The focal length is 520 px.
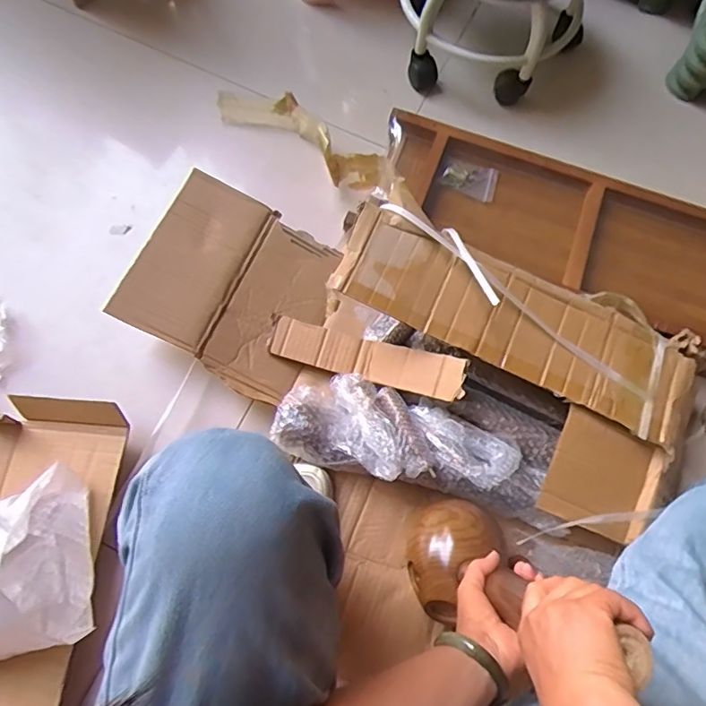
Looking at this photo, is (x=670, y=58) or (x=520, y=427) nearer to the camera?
(x=520, y=427)

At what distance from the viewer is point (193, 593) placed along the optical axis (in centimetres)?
28.1

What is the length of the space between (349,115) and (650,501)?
3.295 ft

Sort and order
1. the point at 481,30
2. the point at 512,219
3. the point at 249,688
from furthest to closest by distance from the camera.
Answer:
the point at 481,30, the point at 512,219, the point at 249,688

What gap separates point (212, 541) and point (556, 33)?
44.70 inches

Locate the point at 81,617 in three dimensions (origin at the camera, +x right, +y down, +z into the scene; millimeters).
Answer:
(-331, 323, 637)

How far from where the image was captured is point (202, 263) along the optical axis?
0.777 meters

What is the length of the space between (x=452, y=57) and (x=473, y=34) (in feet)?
0.613

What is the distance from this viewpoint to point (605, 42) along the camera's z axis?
1090mm

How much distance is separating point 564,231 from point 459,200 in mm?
181

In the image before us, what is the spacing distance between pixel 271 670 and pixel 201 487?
116 millimetres

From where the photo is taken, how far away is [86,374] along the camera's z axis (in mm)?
827

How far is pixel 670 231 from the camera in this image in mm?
867

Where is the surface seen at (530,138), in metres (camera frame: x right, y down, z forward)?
(0.352, -0.424, 1.031)

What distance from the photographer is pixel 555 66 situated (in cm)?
104.9

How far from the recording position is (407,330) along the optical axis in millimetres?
790

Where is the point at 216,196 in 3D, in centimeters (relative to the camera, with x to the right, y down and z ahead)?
(-21.2, -24.2, 80.8)

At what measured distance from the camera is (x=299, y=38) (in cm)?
112.3

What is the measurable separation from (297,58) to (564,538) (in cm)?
106.8

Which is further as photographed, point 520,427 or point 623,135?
point 623,135

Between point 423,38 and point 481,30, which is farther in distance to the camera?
point 481,30

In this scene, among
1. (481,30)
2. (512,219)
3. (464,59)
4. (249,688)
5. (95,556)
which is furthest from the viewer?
(481,30)

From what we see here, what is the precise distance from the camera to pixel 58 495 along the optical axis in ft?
2.340
